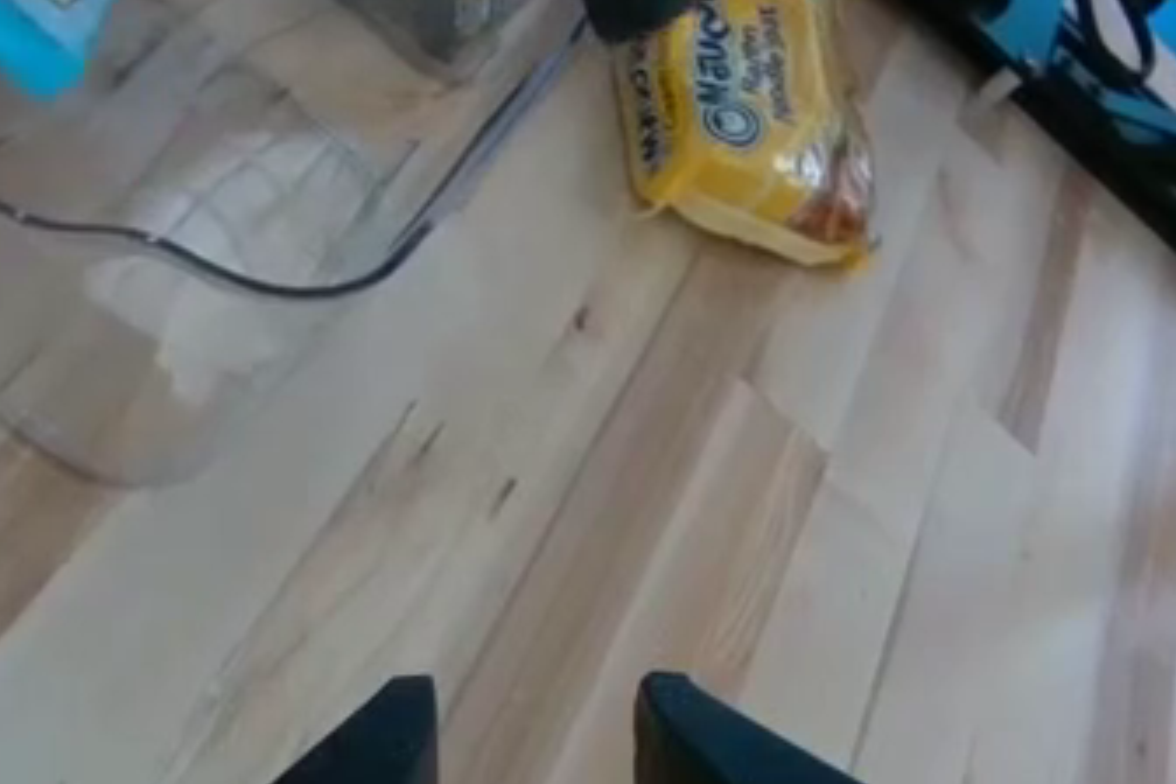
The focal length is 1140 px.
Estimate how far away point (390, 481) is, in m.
0.32
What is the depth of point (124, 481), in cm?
27.9
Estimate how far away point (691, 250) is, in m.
0.42
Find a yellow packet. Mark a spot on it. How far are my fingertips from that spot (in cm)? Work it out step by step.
Where the fingertips would meet: at (535, 732), depth ≈ 11.0 cm
Yellow packet: at (743, 124), depth ≈ 39.5 cm
Forward = object depth - fingertip depth = 39.5 - 11.0 = 28.5 cm
Right of the fingertips ≈ 9.9 cm
Down from the fingertips ≈ -16.2 cm
Distance = sqrt(forward^2 + right^2 + down^2) = sqrt(28.5^2 + 9.9^2 + (-16.2)^2) = 34.2 cm
